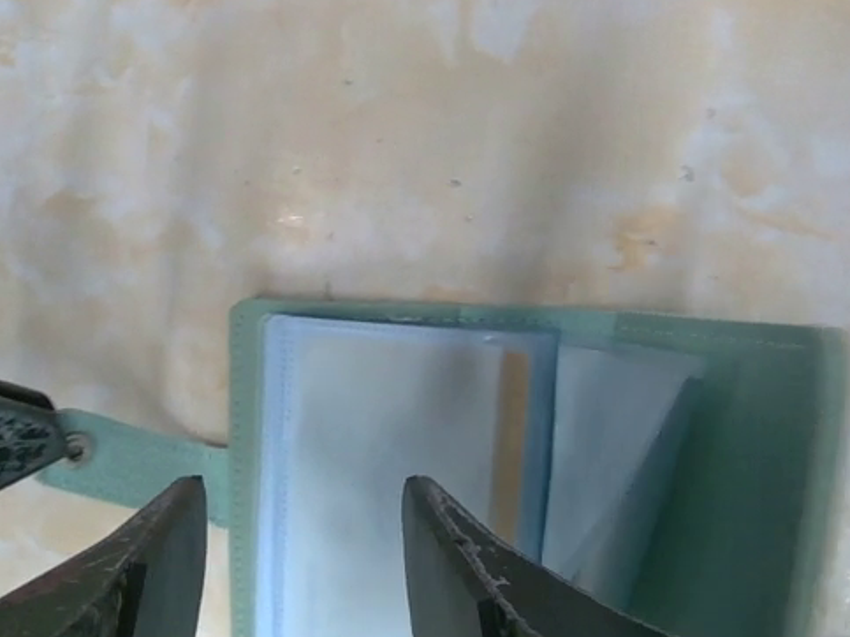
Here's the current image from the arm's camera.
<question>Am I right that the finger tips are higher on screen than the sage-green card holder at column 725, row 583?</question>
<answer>yes</answer>
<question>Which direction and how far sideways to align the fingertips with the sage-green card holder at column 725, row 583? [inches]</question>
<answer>right 3.5</answer>
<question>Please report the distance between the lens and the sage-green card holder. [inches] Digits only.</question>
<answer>6.3</answer>
